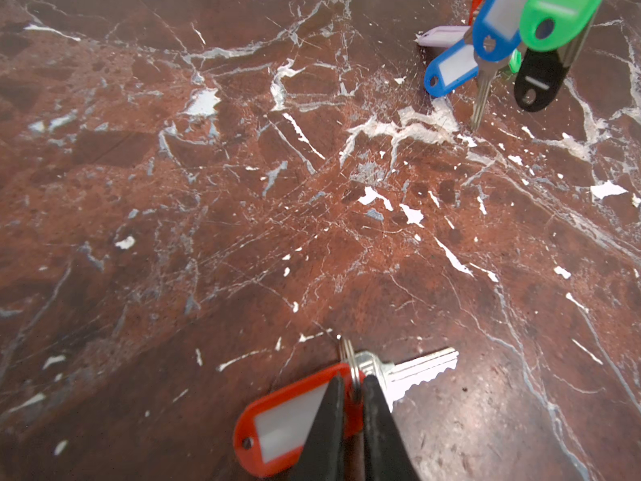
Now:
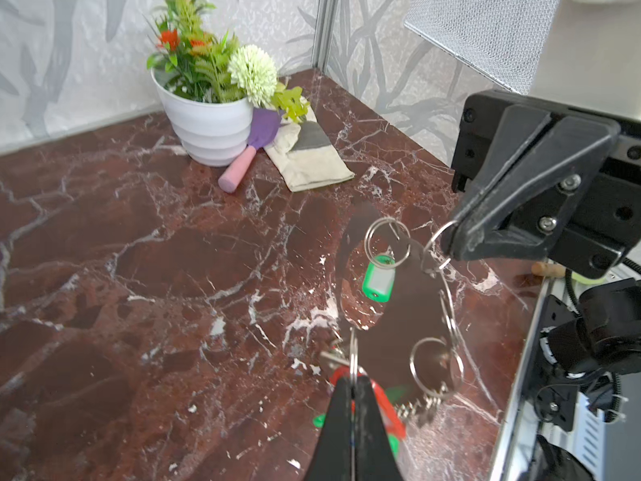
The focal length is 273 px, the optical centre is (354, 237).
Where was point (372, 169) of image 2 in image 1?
out of view
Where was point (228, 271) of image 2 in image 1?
[235, 22]
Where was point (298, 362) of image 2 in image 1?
[374, 196]
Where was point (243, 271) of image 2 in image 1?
[265, 27]
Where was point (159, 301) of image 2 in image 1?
[90, 42]
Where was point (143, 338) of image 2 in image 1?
[42, 96]
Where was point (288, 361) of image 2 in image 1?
[352, 190]
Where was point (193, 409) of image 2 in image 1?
[126, 243]
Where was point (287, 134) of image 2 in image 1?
out of view
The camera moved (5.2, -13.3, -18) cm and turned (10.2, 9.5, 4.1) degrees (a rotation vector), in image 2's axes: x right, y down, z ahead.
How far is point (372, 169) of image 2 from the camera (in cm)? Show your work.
Match in image 1: out of view, so can't triangulate
Estimated depth ≈ 56.1 cm
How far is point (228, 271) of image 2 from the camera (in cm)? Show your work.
Match in image 1: (235, 22)
Lens distortion: small, but non-square pixels can throw off triangulation
Estimated depth ≈ 35.9 cm
